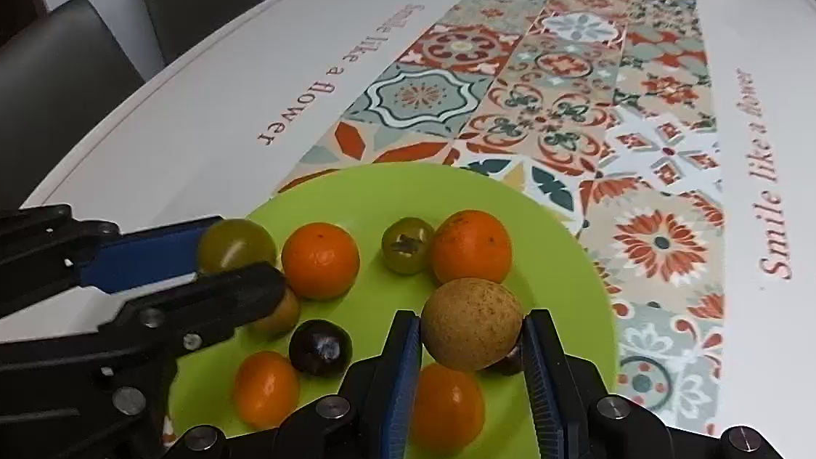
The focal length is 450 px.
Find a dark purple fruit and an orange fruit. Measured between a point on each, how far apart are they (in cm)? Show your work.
Dark purple fruit: pixel (321, 346), depth ~ 18.0 cm
Orange fruit: pixel (318, 258), depth ~ 20.0 cm
Offset in the image plane ~ 3.7 cm
Depth offset = 20.0 - 18.0 = 2.0 cm
Total distance = sqrt(offset in the image plane**2 + depth offset**2) = sqrt(3.7**2 + 2.0**2) = 4.2 cm
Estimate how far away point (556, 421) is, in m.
0.075
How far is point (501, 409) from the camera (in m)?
0.180
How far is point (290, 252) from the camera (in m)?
0.202
